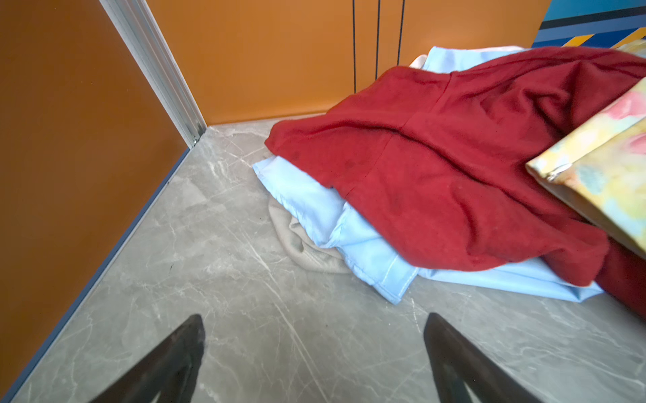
distance, fingertips to the pastel floral cloth located at (x=579, y=160) ... 9.6 in
left/right shift for the red cloth located at (x=422, y=148) ... right by 3.9 in
Wrist image vertical direction from the tool axis for the red cloth located at (x=422, y=148) ... up
